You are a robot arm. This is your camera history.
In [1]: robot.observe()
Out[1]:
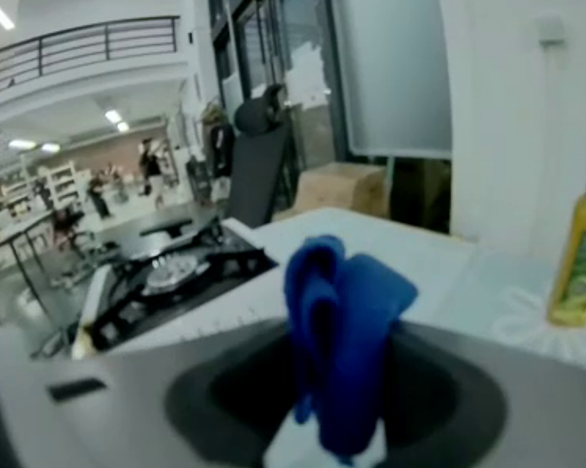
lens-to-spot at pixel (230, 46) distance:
2.80 m
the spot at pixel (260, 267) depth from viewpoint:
0.27 m
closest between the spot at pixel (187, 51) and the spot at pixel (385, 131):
the spot at pixel (385, 131)
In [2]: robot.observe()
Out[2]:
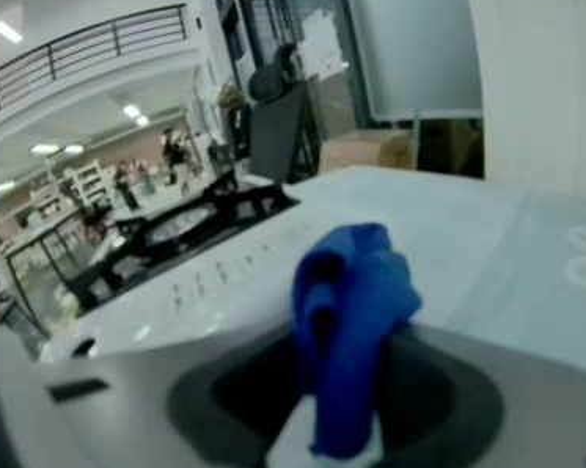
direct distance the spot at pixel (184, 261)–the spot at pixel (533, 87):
0.96 m
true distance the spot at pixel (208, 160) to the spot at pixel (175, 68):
1.85 m
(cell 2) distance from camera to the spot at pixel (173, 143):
4.87 m
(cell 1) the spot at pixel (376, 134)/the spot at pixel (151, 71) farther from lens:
the spot at pixel (151, 71)
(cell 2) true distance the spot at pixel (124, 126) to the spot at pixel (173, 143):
1.27 m
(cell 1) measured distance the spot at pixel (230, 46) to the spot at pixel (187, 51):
1.19 m
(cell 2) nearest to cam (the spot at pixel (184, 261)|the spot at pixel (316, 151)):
the spot at pixel (184, 261)
